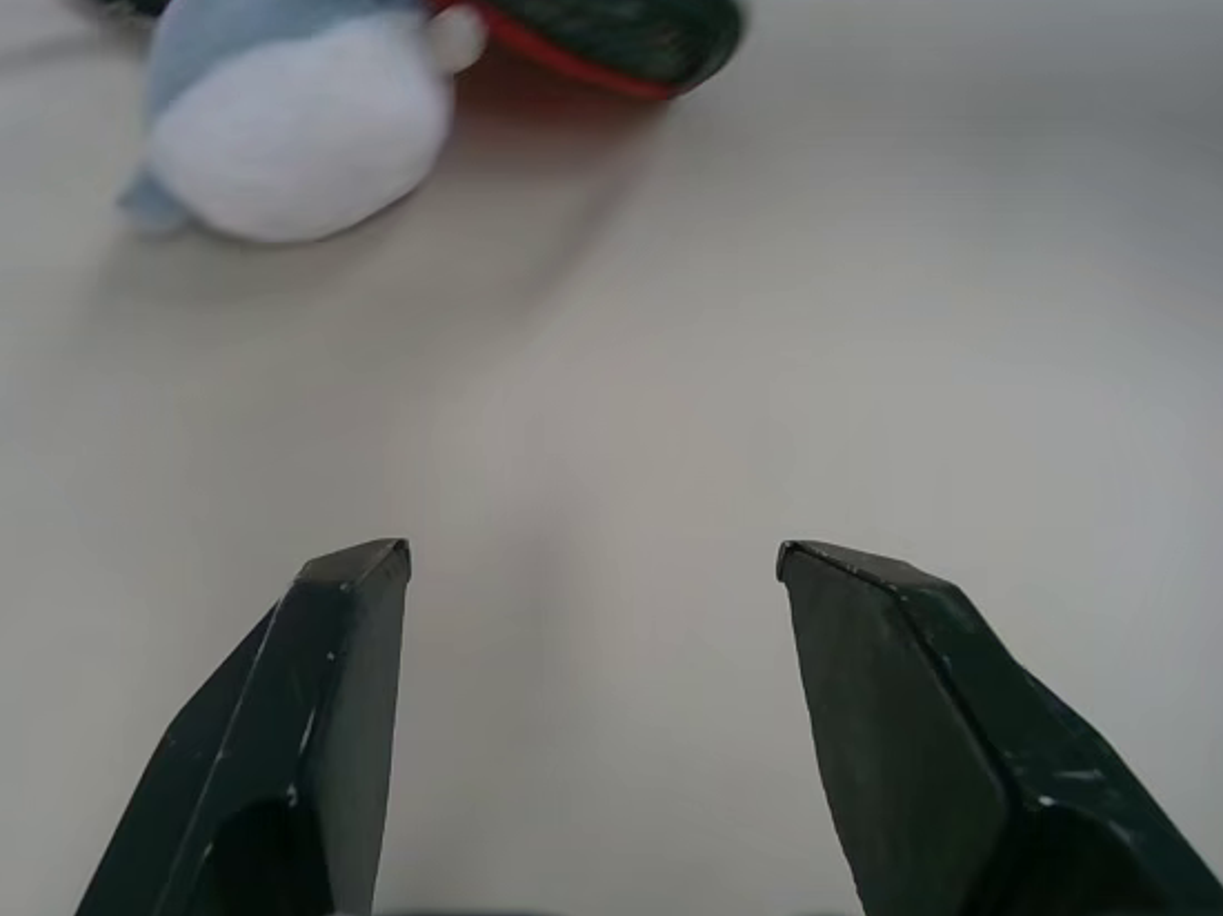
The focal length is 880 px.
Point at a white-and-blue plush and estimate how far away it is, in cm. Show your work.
Location: (299, 81)
Edge pixels: (150, 86), (449, 110)
Apparent size = √((449 − 150)² + (110 − 86)²) = 300 px
Real size ≈ 7.0 cm
Depth = focal length × real size ÷ apparent size = 880 × 7.0 ÷ 300 = 20.5 cm
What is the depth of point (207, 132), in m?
0.204
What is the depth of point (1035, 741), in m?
0.063
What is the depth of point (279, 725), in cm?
6.5
